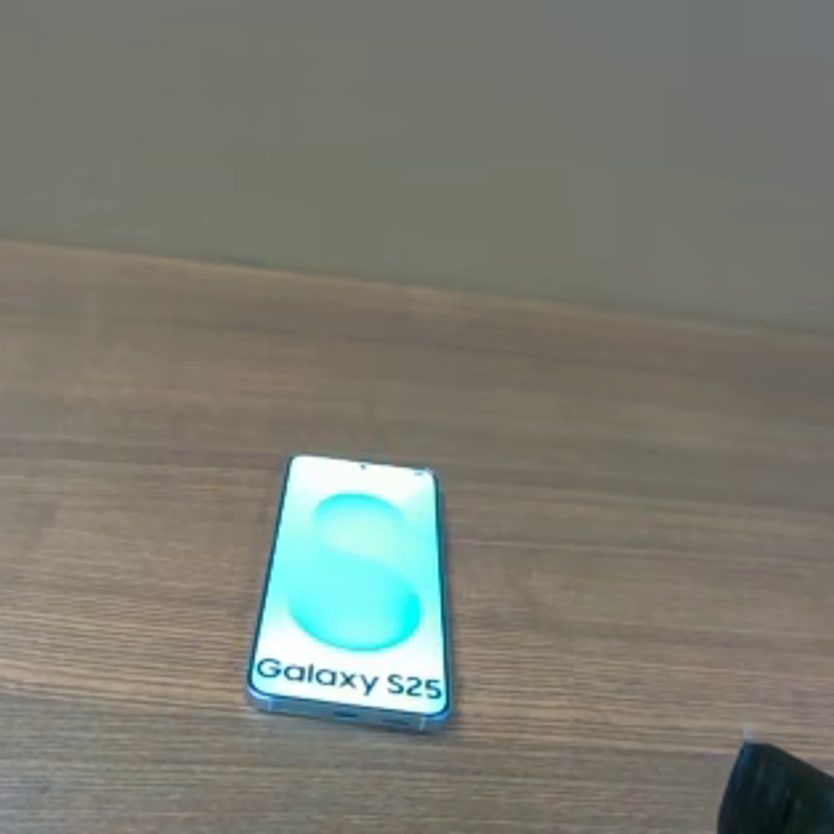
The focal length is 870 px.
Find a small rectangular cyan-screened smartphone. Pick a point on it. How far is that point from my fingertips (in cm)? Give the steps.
Where the fingertips would meet: pixel (312, 787), depth: about 9.5 cm
Small rectangular cyan-screened smartphone: pixel (351, 636), depth: about 31.0 cm
Ahead = object depth - fingertip depth = 31.0 - 9.5 = 21.5 cm
Right of the fingertips: about 1.2 cm
Down from the fingertips: about 2.2 cm
Total distance = sqrt(ahead^2 + right^2 + down^2) = sqrt(21.5^2 + 1.2^2 + 2.2^2) = 21.6 cm
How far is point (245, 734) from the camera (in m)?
0.278
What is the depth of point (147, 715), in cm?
27.9
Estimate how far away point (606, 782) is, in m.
0.282
